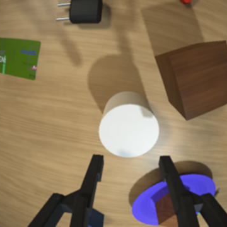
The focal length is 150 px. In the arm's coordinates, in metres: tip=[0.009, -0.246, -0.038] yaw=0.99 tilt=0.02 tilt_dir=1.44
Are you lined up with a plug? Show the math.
Plug: pixel (83, 11)
Where the gripper would land: (129, 139)
Offset right in the image ≈ -0.051 m
Offset up in the image ≈ 0.131 m
Image right, in the arm's axes = (cos(yaw), sin(yaw)) = (cos(0.99), sin(0.99)) = (0.549, 0.836)
Image up, in the arm's axes = (-sin(yaw), cos(yaw)) = (-0.836, 0.549)
Move = offset right × image right + offset up × image up = -0.051 × (0.549, 0.836) + 0.131 × (-0.836, 0.549) = (-0.138, 0.029) m
Target = tip + move = (0.009, -0.246) + (-0.138, 0.029) = (-0.129, -0.217) m
Distance to move = √((-0.138)² + 0.029²) = 0.141 m
Lined up (within 0.02 m)? 0.141 ≥ 0.02, so no
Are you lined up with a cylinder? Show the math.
Cylinder: pixel (128, 125)
Where the gripper would land: (129, 139)
Offset right in the image ≈ -0.003 m
Offset up in the image ≈ 0.015 m
Image right, in the arm's axes = (cos(yaw), sin(yaw)) = (cos(0.99), sin(0.99)) = (0.549, 0.836)
Image up, in the arm's axes = (-sin(yaw), cos(yaw)) = (-0.836, 0.549)
Move = offset right × image right + offset up × image up = -0.003 × (0.549, 0.836) + 0.015 × (-0.836, 0.549) = (-0.014, 0.006) m
Target = tip + move = (0.009, -0.246) + (-0.014, 0.006) = (-0.005, -0.240) m
Distance to move = √((-0.014)² + 0.006²) = 0.015 m
Lined up (within 0.02 m)? 0.015 < 0.02, so yes
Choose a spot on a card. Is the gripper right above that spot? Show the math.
Card: pixel (17, 57)
Where the gripper would land: (129, 139)
Offset right in the image ≈ -0.157 m
Offset up in the image ≈ 0.088 m
Image right, in the arm's axes = (cos(yaw), sin(yaw)) = (cos(0.99), sin(0.99)) = (0.549, 0.836)
Image up, in the arm's axes = (-sin(yaw), cos(yaw)) = (-0.836, 0.549)
Move = offset right × image right + offset up × image up = -0.157 × (0.549, 0.836) + 0.088 × (-0.836, 0.549) = (-0.160, -0.083) m
Target = tip + move = (0.009, -0.246) + (-0.160, -0.083) = (-0.151, -0.329) m
Distance to move = √((-0.160)² + (-0.083)²) = 0.180 m
Lined up (within 0.02 m)? 0.180 ≥ 0.02, so no
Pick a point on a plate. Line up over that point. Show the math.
Plate: pixel (161, 190)
Where the gripper would land: (129, 139)
Offset right in the image ≈ 0.066 m
Offset up in the image ≈ -0.141 m
Image right, in the arm's axes = (cos(yaw), sin(yaw)) = (cos(0.99), sin(0.99)) = (0.549, 0.836)
Image up, in the arm's axes = (-sin(yaw), cos(yaw)) = (-0.836, 0.549)
Move = offset right × image right + offset up × image up = 0.066 × (0.549, 0.836) + (-0.141) × (-0.836, 0.549) = (0.154, -0.022) m
Target = tip + move = (0.009, -0.246) + (0.154, -0.022) = (0.163, -0.268) m
Distance to move = √(0.154² + (-0.022)²) = 0.156 m
Lined up before the move (within 0.02 m)? 0.156 ≥ 0.02, so no
